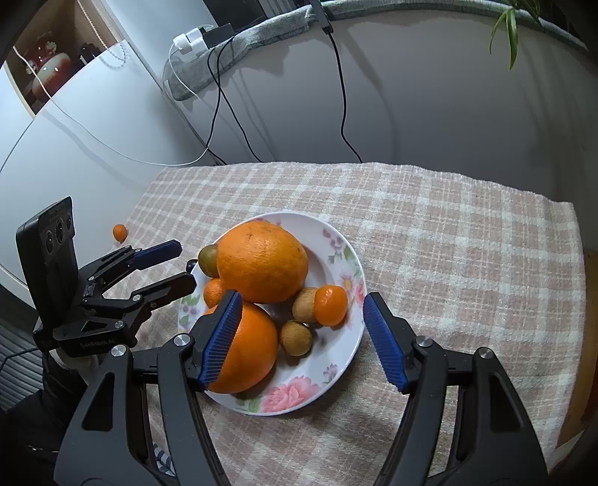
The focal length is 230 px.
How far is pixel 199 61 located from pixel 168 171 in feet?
0.892

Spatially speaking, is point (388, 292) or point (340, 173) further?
point (340, 173)

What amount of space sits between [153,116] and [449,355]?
70.0 centimetres

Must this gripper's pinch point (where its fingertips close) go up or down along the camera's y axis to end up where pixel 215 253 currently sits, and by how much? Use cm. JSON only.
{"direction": "up", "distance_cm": 2.1}

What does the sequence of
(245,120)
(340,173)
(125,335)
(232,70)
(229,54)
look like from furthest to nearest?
1. (245,120)
2. (232,70)
3. (229,54)
4. (340,173)
5. (125,335)

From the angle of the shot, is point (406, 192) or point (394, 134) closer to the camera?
point (406, 192)

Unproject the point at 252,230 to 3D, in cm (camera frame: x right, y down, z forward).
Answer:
(-3.6, -0.4, 16.5)

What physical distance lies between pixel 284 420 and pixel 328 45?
1.480ft

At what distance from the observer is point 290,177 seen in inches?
11.66

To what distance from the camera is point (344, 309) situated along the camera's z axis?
145 mm

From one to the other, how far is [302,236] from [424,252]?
110 millimetres

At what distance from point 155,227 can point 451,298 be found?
453mm

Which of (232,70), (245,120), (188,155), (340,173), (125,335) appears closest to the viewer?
(125,335)

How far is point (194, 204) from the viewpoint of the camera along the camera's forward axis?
1.148 ft

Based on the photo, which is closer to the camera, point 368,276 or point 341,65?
point 368,276

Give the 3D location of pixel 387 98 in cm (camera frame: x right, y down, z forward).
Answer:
(13.7, -22.0, 29.9)

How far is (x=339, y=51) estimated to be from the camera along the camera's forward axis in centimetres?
25.9

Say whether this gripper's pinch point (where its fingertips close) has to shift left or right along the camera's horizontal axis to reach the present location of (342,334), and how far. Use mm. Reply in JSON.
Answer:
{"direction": "right", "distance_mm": 27}

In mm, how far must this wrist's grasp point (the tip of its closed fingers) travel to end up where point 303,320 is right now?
42

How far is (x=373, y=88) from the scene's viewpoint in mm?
296

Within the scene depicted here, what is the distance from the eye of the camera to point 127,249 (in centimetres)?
19.9

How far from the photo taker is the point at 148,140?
0.472 m

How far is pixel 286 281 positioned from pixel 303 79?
34.8cm

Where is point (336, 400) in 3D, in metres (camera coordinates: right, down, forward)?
(0.026, 0.121, 0.138)

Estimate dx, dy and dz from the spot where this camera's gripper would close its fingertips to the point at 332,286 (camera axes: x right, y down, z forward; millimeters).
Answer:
(20, -2, 23)

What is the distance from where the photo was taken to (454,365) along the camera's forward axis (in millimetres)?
62

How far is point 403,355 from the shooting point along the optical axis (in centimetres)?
6.8
